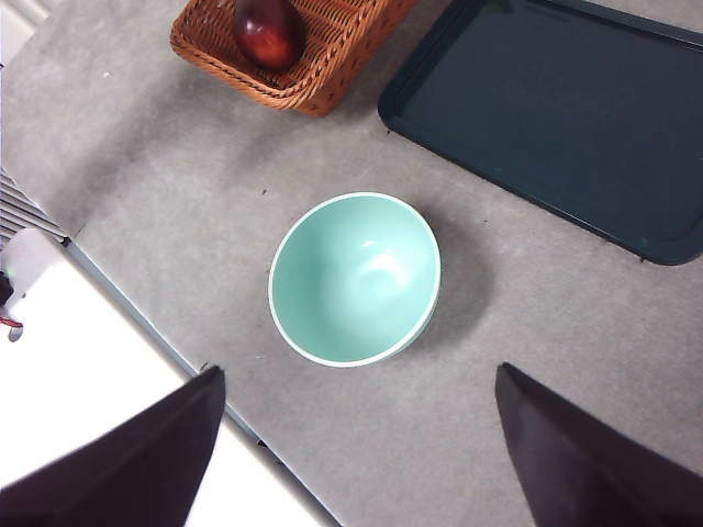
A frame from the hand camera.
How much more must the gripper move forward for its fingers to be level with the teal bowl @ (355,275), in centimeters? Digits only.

24.8

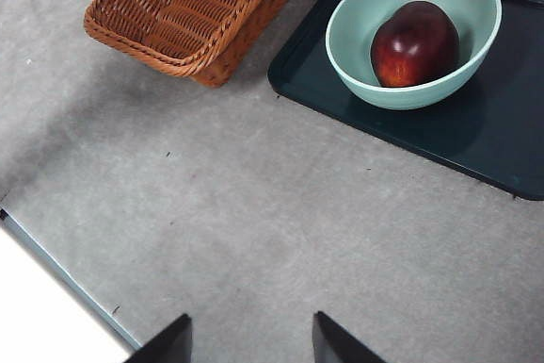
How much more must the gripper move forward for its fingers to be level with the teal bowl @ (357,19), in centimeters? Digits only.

28.5

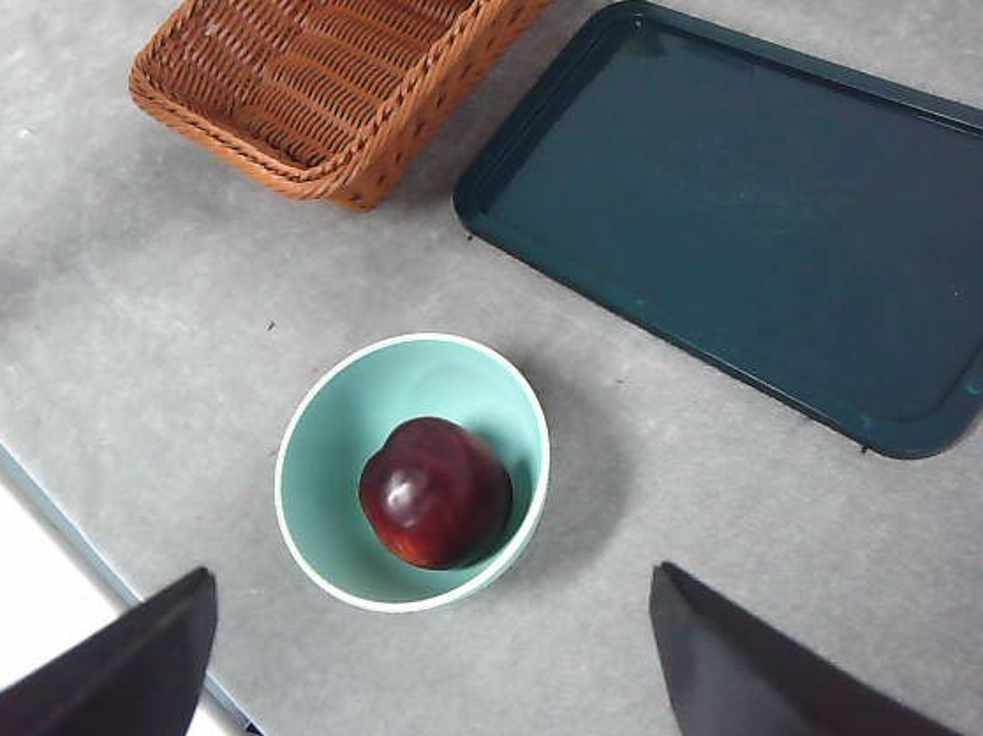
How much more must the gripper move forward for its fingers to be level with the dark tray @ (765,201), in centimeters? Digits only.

28.4

